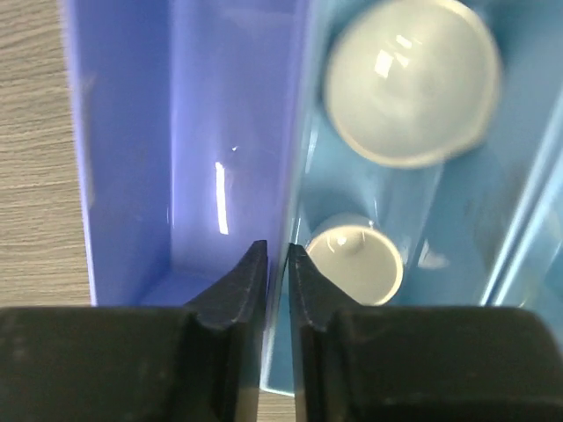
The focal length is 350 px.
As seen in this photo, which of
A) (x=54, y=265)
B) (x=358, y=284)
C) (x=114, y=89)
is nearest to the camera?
(x=114, y=89)

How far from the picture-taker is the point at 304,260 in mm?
119

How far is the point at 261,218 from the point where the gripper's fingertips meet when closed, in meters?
0.05

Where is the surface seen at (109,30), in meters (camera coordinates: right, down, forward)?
(-0.068, -0.071, 0.134)

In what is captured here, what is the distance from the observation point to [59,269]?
225 millimetres

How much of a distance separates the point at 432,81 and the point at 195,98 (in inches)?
4.44

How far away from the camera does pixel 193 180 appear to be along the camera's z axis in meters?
0.19

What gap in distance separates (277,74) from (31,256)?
7.79 inches

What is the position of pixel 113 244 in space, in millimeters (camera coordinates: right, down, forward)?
(-75, 15, 151)

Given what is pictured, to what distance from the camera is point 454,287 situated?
0.16m

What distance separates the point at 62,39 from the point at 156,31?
5.5 cm

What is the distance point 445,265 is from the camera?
0.545 ft

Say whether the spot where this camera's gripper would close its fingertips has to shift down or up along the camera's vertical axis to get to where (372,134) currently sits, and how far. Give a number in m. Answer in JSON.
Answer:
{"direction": "up", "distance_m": 0.053}

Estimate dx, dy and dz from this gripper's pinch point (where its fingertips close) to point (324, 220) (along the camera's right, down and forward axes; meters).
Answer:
(0.025, -0.013, 0.038)

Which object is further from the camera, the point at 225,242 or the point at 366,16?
the point at 225,242

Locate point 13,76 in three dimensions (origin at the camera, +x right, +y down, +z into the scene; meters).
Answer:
(-0.144, -0.071, 0.182)

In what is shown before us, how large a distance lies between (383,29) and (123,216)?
0.462ft

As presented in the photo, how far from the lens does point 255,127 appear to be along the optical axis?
176 mm

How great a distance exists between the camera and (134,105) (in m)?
0.15

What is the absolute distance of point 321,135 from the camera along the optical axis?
17.3 centimetres

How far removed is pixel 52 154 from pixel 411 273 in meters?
0.21

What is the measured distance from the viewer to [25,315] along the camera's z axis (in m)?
0.03

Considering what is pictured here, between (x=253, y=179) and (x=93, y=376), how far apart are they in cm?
15.8

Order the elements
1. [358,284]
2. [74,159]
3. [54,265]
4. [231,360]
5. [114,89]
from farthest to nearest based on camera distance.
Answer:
[54,265] → [74,159] → [358,284] → [114,89] → [231,360]

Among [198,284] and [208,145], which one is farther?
[198,284]

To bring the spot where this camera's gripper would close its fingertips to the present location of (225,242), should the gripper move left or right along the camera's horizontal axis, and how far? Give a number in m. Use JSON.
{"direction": "left", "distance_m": 0.030}

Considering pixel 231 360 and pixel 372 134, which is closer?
pixel 231 360
